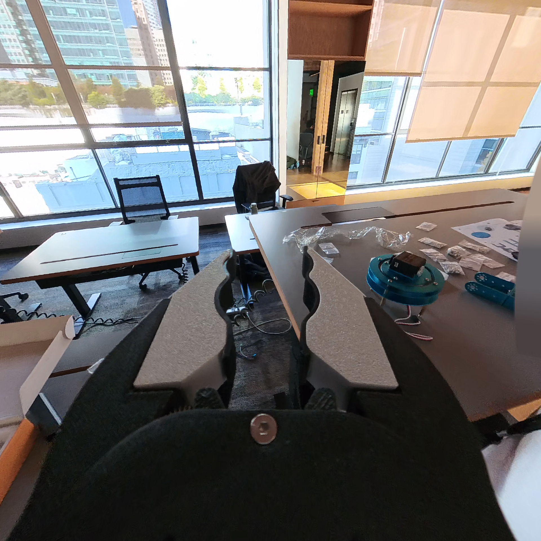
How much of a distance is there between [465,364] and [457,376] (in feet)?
0.097

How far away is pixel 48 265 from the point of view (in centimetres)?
155.1

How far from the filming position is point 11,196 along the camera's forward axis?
302.0cm

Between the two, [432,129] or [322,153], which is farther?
[432,129]

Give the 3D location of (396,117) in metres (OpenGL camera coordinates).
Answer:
(2.055, 2.506, -3.708)

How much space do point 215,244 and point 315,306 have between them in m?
3.173

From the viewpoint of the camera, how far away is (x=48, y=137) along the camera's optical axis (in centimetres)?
279.1

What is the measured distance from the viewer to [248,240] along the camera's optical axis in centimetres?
181.7

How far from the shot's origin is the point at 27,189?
3.022m

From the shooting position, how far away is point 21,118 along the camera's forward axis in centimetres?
264.4

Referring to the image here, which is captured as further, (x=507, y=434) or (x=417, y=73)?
(x=417, y=73)

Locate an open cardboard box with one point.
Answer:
(35,359)

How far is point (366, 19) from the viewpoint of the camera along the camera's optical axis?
8.230ft

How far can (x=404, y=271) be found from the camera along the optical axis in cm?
39.2

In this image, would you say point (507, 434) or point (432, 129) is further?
point (432, 129)

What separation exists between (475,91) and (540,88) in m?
1.702

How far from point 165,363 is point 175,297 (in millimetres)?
32

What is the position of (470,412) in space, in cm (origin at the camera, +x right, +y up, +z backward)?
(25.0, -17.8, -28.4)
